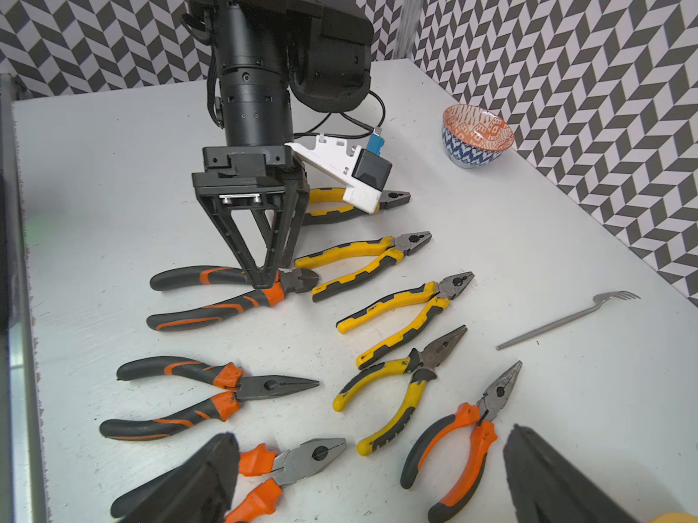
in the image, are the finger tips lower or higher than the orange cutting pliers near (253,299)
Lower.

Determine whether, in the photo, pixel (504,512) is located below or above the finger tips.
Below.

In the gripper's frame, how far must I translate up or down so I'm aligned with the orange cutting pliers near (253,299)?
6.5 cm down.

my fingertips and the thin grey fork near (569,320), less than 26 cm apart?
No.

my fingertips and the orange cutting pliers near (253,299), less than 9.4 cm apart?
No.

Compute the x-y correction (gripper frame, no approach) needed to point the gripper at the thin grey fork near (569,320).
26.2 cm right, 12.0 cm down.

